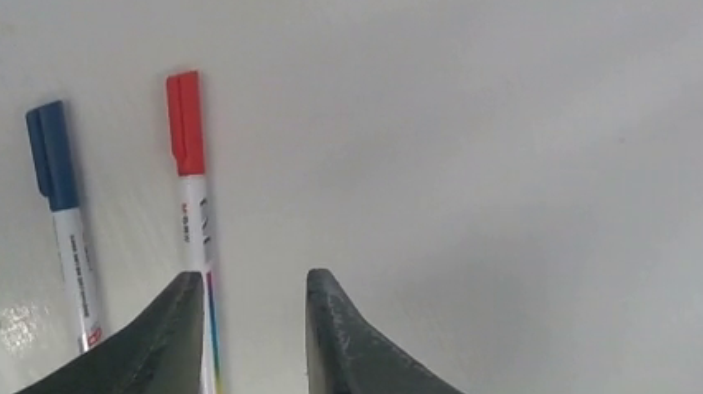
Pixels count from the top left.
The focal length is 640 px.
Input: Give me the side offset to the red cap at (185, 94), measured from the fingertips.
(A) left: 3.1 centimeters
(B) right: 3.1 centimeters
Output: A
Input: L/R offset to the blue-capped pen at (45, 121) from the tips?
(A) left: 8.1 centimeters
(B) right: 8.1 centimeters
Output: A
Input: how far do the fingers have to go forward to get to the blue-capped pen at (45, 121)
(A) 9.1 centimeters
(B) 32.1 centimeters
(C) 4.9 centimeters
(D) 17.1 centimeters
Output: A
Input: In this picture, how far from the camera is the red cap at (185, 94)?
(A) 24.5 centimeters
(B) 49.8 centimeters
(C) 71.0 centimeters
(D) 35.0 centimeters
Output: A
